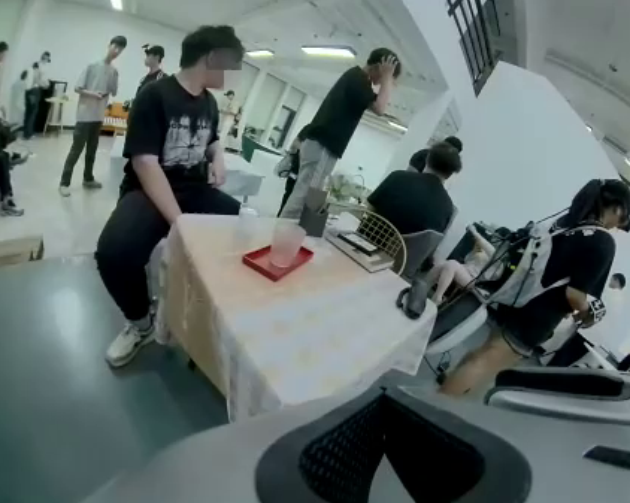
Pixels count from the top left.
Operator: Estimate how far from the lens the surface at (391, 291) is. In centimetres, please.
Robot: ~66.7 cm
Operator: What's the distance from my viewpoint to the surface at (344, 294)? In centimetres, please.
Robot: ~56.9 cm
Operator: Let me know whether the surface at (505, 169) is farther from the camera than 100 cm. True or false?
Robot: true
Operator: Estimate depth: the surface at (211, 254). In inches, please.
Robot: ~20.9 in
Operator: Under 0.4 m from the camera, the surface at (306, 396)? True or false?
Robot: true
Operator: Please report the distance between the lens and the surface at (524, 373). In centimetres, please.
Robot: ~11.4 cm
